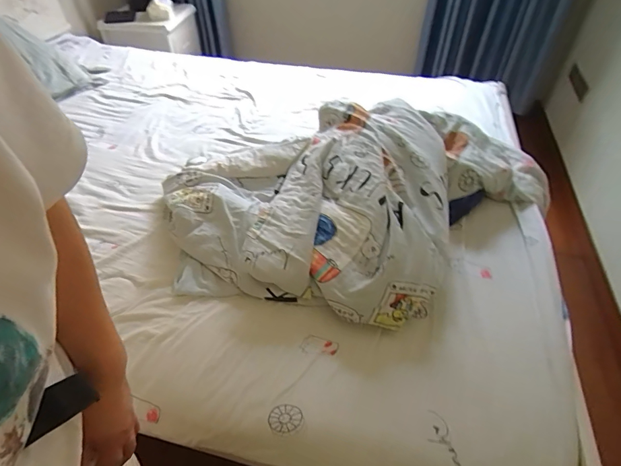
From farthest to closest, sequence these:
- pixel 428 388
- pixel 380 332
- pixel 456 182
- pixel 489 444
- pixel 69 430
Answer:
pixel 456 182
pixel 380 332
pixel 428 388
pixel 489 444
pixel 69 430

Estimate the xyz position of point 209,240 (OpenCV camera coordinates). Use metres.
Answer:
(-0.229, 0.018, 0.876)

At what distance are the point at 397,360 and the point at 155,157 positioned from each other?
3.223 ft

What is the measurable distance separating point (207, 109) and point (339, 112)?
0.622 m

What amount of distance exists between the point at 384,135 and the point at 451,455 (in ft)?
2.424

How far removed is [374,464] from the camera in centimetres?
62.2

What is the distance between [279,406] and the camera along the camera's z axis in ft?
2.222

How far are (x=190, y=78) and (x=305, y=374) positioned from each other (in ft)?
4.818

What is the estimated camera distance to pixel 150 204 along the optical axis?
108.4 cm

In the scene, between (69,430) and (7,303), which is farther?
(69,430)

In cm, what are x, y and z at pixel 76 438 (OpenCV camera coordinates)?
(-20.7, 18.1, 34.0)

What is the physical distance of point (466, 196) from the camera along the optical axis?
100.5cm

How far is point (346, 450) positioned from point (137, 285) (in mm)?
562

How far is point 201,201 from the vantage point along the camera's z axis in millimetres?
931

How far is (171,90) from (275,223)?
1.018 meters

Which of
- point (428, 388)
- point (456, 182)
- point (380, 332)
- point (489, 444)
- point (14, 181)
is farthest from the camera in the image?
point (456, 182)

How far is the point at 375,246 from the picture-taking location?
784 mm

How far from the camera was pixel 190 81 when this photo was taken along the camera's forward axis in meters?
1.699

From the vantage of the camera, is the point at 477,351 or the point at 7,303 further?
the point at 477,351

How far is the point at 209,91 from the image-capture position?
1649 millimetres

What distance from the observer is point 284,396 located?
0.690 metres

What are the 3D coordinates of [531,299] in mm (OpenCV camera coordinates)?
(472, 142, 826)

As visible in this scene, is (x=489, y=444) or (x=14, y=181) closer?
(x=14, y=181)
